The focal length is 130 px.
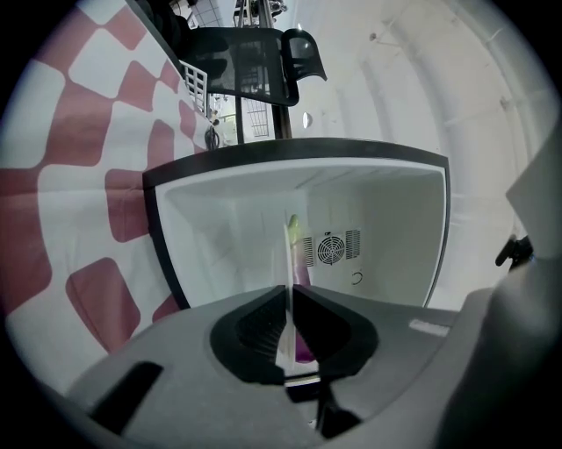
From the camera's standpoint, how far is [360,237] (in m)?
0.361

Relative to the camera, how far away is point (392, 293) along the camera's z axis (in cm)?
26.1

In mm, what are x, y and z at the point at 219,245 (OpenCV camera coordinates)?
(-126, 45, 249)

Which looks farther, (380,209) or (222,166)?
(380,209)

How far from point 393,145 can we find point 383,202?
0.194 meters

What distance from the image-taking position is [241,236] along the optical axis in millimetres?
333

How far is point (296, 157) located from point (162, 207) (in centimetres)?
15.2

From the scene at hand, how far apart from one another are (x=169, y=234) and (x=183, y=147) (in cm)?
21.5

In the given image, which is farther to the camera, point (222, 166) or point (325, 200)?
point (325, 200)

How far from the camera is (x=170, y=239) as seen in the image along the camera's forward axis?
12.8 cm

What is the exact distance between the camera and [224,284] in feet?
0.800

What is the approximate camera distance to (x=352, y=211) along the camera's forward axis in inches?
13.59

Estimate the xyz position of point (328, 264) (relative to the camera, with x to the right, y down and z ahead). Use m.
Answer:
(0.137, 0.123, 0.369)

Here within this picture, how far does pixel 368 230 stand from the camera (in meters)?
0.342

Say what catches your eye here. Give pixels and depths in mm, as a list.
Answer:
- round fan vent (331, 249): 361 mm

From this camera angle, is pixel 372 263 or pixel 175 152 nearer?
pixel 175 152

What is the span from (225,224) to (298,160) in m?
0.237

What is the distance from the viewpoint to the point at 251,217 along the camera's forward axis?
1.075 ft
